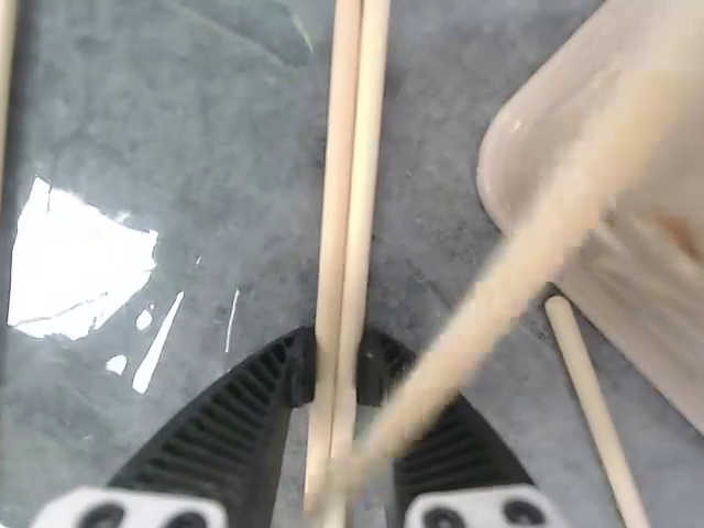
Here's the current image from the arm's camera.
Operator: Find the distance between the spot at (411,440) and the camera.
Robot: about 9.4 cm
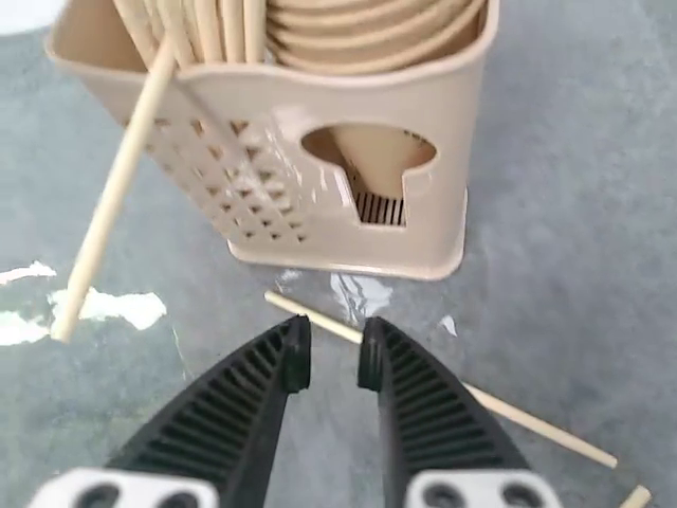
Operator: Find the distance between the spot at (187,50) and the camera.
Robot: about 14.8 cm
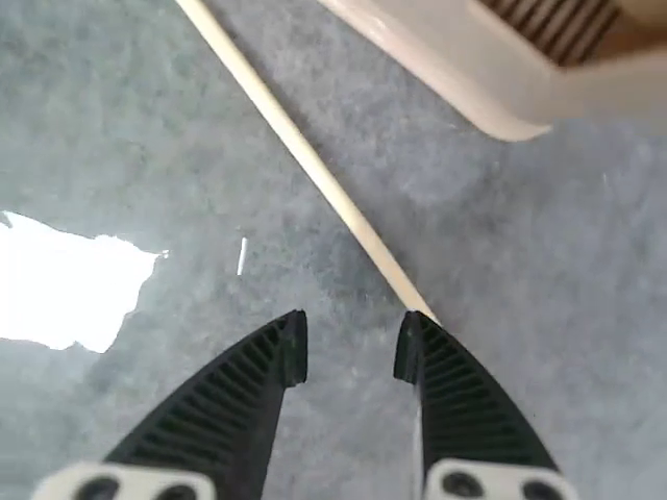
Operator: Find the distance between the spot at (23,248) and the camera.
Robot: about 14.4 cm
